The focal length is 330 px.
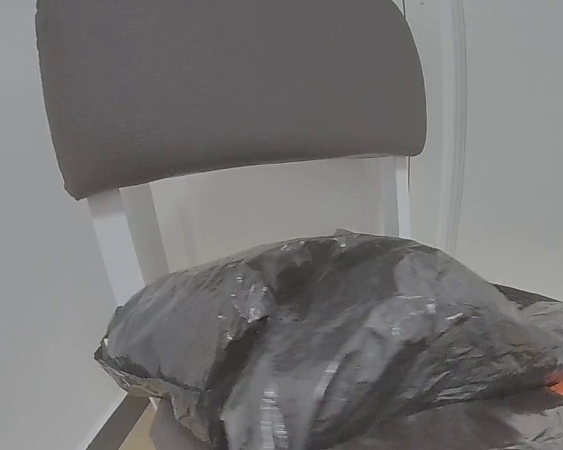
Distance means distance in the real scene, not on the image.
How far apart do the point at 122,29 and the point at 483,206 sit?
46.6 cm

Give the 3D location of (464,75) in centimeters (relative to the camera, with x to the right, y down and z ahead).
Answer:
(23.4, -20.4, 40.8)

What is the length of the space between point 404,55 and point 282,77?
185 millimetres

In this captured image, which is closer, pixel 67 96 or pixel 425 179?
pixel 67 96

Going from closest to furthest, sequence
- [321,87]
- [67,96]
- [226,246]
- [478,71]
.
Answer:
[67,96]
[321,87]
[478,71]
[226,246]

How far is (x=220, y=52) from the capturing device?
0.239 metres

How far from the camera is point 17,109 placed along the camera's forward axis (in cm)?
47.5

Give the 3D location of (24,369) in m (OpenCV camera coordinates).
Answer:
(-0.443, 0.223, 0.435)

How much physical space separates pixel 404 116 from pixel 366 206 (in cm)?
14.0

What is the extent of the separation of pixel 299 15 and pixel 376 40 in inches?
3.97

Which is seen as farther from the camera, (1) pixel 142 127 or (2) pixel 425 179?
(2) pixel 425 179

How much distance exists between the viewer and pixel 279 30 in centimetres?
26.8

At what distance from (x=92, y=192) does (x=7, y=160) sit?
410mm

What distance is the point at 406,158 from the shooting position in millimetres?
415

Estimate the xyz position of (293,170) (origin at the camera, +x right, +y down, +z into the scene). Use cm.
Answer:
(1.7, -7.8, 48.4)

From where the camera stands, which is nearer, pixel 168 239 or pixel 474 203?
pixel 474 203

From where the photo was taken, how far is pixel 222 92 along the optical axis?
0.242 m

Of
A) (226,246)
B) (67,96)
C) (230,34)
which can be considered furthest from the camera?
(226,246)

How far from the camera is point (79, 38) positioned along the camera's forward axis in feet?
0.612

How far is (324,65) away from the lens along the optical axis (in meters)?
0.296

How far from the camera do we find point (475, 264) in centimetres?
46.9

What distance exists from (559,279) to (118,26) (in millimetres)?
626

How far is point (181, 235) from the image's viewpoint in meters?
0.552
